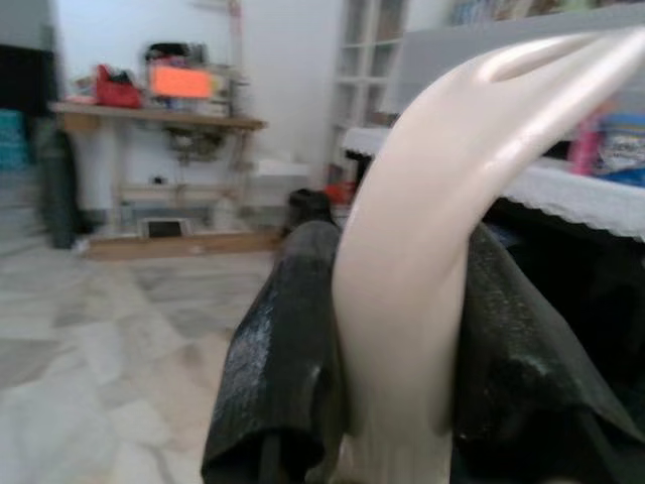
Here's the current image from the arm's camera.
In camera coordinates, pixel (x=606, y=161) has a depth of 108.9 centimetres.
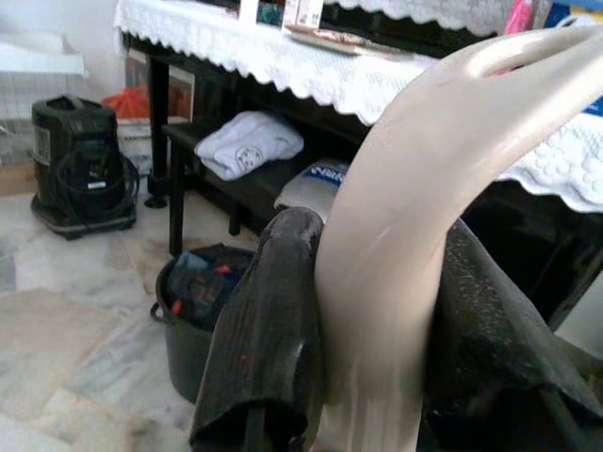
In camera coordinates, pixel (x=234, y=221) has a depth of 137.3 centimetres.
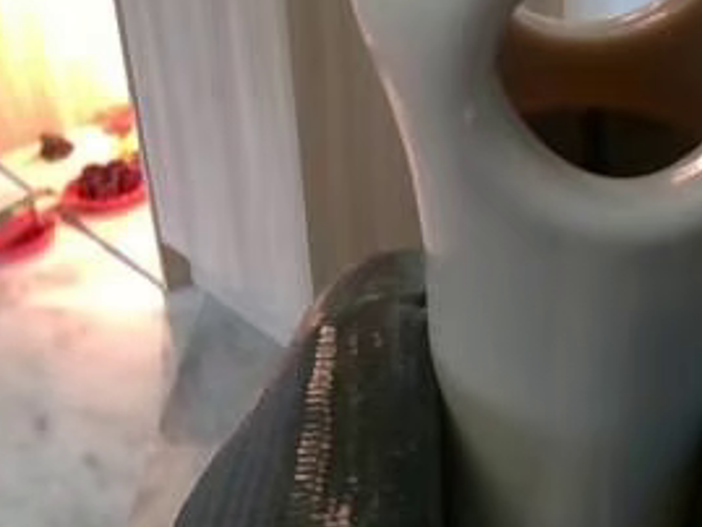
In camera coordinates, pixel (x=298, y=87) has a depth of 112.6 centimetres.
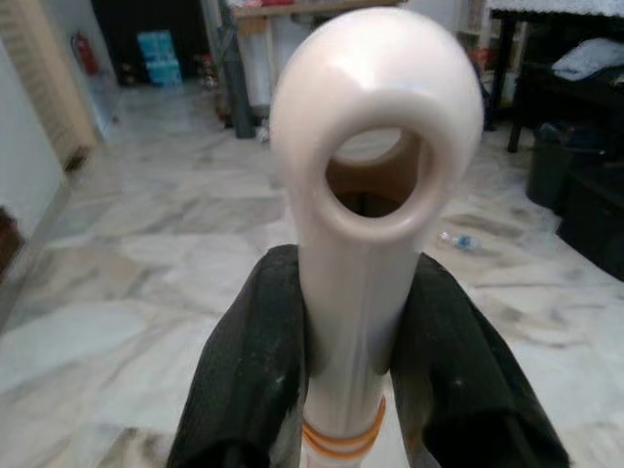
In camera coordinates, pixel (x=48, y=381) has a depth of 96.3 centimetres.
